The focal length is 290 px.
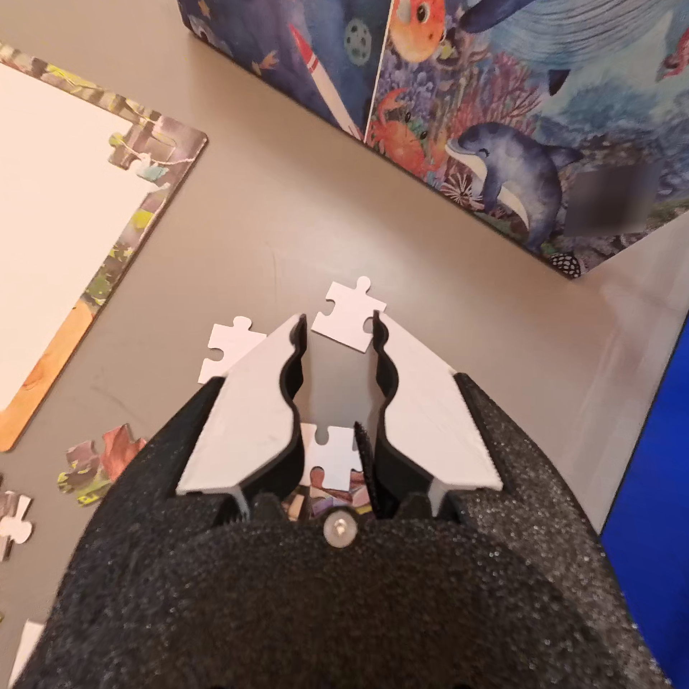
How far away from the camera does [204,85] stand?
0.628 ft

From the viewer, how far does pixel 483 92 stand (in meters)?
0.129

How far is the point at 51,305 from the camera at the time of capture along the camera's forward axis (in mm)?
167

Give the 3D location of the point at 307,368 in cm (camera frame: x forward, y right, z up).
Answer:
(16.2, -2.1, -1.4)

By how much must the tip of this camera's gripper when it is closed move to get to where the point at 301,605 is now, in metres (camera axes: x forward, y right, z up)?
(-0.109, -0.006, -0.054)

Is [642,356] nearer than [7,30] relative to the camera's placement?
Yes

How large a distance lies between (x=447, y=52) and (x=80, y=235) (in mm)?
219

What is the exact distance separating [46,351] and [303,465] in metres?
0.180

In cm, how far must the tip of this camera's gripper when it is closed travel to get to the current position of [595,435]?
15.0

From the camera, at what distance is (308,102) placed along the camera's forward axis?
0.183m

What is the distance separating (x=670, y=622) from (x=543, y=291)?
146 millimetres

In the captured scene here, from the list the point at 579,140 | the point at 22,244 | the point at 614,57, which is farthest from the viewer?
the point at 22,244

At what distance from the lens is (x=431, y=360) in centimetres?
10.0

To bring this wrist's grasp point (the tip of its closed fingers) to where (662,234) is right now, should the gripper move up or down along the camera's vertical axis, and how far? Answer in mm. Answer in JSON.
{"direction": "up", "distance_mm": 51}

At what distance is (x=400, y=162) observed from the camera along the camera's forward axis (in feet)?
0.583

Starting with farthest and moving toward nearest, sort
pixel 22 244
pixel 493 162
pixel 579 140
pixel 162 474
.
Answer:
1. pixel 22 244
2. pixel 493 162
3. pixel 579 140
4. pixel 162 474

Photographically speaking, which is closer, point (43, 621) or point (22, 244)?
point (43, 621)

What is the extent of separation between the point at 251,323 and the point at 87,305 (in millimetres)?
96

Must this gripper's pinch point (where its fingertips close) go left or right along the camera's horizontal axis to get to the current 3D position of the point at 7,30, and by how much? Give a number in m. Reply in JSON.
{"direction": "left", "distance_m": 0.230}

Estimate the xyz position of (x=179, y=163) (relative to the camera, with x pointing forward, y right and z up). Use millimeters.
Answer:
(182, -104, 114)

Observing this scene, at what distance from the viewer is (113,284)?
0.169 m

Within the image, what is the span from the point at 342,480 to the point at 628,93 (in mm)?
198

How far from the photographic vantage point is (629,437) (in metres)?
0.155

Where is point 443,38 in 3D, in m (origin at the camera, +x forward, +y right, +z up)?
(0.123, 0.042, 0.131)

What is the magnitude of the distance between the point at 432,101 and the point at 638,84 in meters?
0.078

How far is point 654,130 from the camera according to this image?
4.23 inches

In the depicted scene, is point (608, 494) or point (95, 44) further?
point (95, 44)
